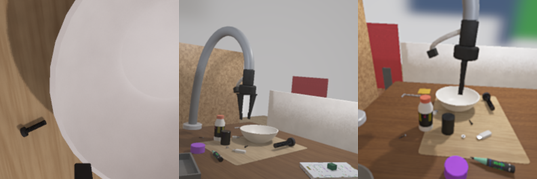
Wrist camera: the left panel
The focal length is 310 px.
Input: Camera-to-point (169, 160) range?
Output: 8.9 inches
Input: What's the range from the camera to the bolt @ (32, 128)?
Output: 9.2 inches
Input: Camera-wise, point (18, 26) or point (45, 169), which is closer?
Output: point (18, 26)
